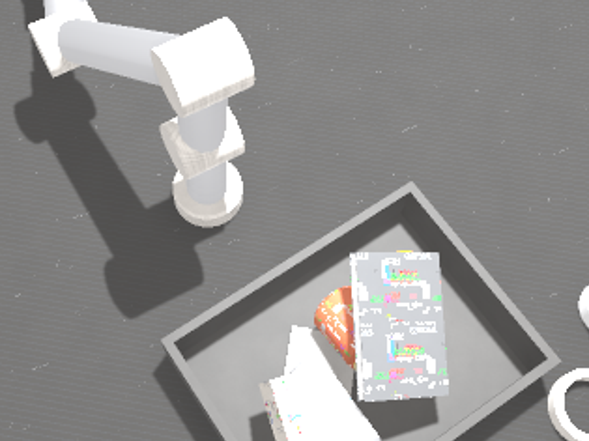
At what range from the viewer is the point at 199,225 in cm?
112.5

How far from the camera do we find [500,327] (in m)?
1.076

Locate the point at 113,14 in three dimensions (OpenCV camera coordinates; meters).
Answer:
(-0.292, -0.332, 1.271)

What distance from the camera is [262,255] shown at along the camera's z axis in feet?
3.675

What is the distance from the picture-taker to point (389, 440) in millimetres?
1025

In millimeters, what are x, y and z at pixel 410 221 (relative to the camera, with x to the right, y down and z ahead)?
(163, 1, 1140)

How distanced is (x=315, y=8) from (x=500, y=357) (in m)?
0.617

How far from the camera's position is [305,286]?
43.37 inches

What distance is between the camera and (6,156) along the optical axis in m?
1.161

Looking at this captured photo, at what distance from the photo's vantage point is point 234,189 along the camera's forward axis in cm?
112.0

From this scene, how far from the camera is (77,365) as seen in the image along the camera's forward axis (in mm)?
1043

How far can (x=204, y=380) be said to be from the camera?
41.02 inches

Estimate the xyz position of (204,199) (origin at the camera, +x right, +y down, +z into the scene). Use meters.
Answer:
(-0.124, -0.030, 1.091)
